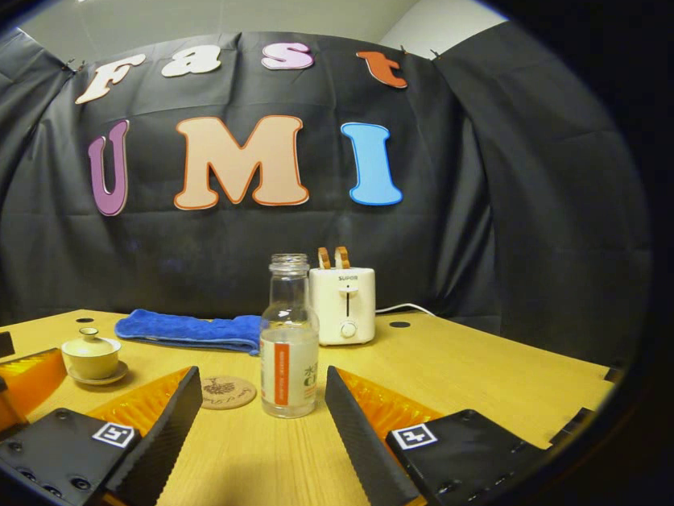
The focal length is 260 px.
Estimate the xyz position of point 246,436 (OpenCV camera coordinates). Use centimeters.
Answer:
(-7.7, 21.7, 19.0)

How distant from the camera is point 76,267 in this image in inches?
17.78

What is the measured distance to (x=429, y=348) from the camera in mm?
486

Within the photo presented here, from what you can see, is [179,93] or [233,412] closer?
[233,412]

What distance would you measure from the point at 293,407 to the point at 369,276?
34.2 cm

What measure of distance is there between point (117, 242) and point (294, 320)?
664mm

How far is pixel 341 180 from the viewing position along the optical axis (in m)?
0.76

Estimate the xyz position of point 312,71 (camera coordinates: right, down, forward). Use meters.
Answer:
(-0.028, -0.787, 0.753)

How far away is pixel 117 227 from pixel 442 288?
1067 millimetres

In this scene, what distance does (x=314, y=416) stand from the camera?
24.6 centimetres

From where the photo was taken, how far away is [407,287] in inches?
32.06

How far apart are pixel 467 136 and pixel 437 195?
37.0cm

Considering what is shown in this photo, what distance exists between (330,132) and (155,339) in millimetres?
822

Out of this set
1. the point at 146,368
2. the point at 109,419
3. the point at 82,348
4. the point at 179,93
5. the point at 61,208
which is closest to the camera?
the point at 109,419

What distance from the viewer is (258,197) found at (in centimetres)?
67.8

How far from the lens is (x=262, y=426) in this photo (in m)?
0.21

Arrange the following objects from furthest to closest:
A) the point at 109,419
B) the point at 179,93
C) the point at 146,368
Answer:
the point at 179,93 → the point at 146,368 → the point at 109,419

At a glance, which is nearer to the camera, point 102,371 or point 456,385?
point 102,371

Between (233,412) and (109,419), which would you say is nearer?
(109,419)

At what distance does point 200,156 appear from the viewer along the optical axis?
0.62m

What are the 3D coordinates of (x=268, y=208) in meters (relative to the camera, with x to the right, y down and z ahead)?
(-0.189, -0.145, 0.692)

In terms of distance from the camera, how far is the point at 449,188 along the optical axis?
0.85 m

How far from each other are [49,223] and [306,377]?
859 mm
